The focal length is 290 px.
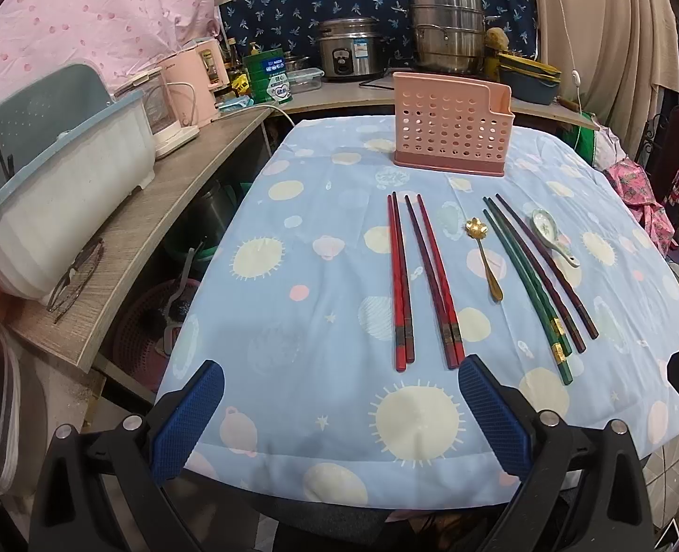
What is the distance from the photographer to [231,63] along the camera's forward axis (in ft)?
3.00

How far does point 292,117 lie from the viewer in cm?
74.0

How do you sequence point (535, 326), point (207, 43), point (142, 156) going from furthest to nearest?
point (207, 43), point (142, 156), point (535, 326)

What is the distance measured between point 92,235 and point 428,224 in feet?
1.68

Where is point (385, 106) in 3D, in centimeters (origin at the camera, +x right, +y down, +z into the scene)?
(12.9, -47.1, 70.2)

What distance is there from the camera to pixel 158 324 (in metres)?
0.60

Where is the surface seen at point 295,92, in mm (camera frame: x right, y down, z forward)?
(-152, -633, 846)

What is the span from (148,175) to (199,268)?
0.855ft

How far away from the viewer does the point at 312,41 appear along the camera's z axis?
1.00 metres

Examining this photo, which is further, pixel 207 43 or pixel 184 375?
pixel 207 43

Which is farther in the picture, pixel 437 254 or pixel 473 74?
pixel 473 74

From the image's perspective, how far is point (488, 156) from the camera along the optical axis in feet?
1.25

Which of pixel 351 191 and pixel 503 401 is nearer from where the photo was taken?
pixel 503 401

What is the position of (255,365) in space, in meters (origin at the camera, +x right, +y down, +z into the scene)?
(-0.072, 0.077, 0.234)

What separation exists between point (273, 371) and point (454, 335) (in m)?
0.15

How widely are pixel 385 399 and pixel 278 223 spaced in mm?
253

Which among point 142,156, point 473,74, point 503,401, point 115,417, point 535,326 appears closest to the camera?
point 503,401

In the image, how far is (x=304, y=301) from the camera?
274 millimetres

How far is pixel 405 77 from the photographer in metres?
0.33

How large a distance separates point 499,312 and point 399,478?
0.557 ft

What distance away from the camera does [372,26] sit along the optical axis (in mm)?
765

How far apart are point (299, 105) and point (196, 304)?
684 millimetres

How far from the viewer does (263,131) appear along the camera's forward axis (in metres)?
0.76
